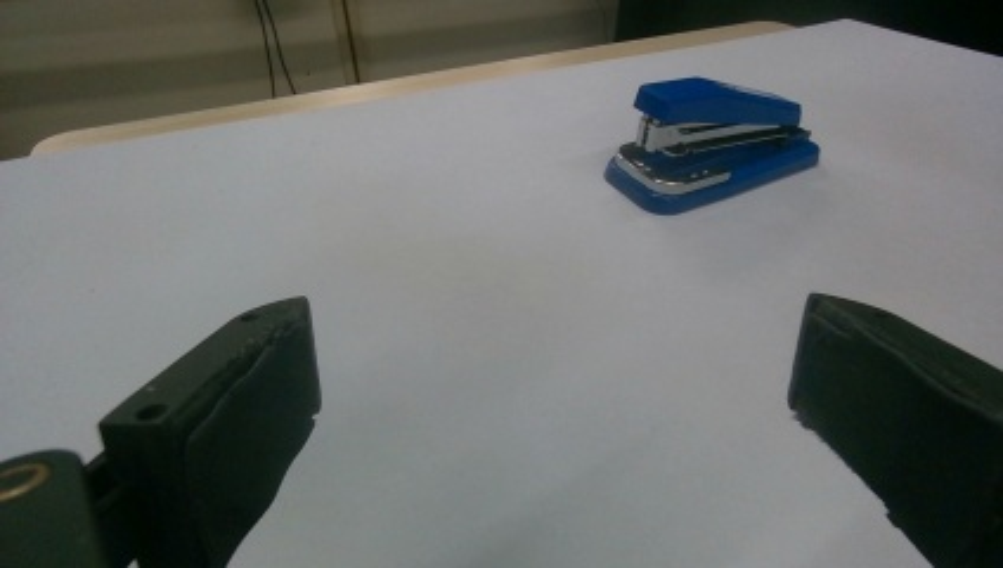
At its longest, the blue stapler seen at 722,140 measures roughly 11 centimeters.
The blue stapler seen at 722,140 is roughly 7 centimeters across.
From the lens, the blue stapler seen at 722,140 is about 29 centimeters away.
